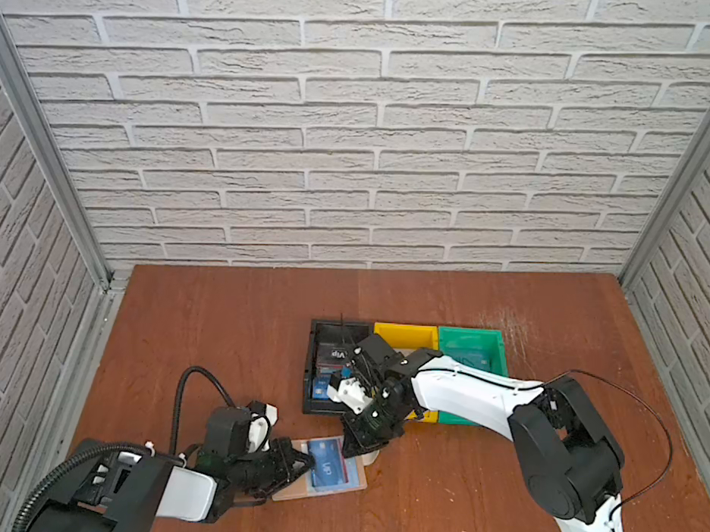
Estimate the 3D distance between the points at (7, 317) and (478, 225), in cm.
91.7
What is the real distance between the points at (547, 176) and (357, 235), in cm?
40.5
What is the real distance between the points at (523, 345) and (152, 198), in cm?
82.0
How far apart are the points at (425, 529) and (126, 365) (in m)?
0.64
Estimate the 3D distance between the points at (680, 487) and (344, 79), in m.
0.91
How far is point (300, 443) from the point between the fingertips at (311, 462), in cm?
4.6
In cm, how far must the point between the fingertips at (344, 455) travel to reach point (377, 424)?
13.3
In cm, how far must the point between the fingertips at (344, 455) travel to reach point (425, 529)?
18.1
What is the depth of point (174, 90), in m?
0.95
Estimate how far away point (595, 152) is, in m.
1.06
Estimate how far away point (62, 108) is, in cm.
97.7
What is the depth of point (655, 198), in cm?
113.7
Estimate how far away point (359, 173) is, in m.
1.09
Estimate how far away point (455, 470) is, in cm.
95.2
